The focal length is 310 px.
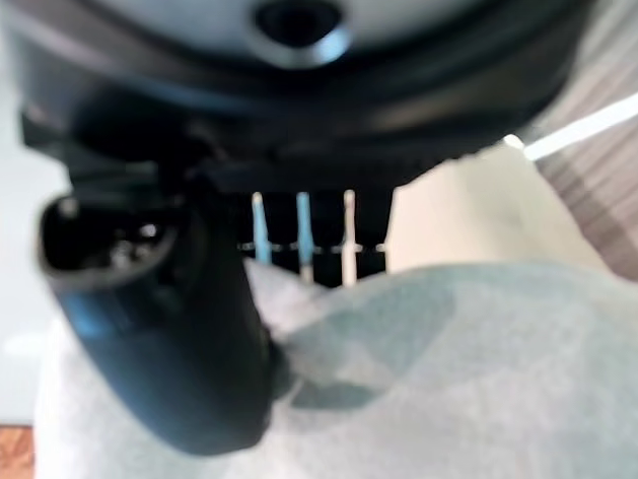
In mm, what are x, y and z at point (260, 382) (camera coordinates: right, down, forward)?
(-17, 41, 87)

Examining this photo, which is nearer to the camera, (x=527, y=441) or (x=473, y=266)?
(x=527, y=441)

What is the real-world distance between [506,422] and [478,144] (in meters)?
0.08

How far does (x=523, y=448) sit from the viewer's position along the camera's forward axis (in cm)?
8.5

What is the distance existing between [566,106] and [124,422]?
43.02 inches

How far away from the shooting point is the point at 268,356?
9.6cm

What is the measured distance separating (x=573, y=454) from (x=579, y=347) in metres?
0.03

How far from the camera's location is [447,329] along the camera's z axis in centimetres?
9.8

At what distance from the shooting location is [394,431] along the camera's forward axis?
0.290 ft

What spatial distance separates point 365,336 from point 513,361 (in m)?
0.05

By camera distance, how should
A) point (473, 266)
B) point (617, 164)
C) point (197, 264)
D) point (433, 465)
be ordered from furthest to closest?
point (617, 164)
point (473, 266)
point (433, 465)
point (197, 264)

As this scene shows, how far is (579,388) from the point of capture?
88 mm

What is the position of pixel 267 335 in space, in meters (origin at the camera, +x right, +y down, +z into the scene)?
(-0.017, 0.032, 0.100)

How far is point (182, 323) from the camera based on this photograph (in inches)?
2.57

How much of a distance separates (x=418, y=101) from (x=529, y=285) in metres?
0.08

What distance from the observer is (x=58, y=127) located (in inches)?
2.10

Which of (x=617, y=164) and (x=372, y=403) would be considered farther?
(x=617, y=164)

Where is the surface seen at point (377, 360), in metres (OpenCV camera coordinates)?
(0.019, 0.039, 0.096)

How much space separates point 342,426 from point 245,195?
8.3 centimetres

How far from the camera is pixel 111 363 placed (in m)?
0.07

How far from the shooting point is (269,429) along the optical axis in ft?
0.31

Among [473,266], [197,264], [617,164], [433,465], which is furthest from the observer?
[617,164]

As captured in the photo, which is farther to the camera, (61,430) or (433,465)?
(61,430)
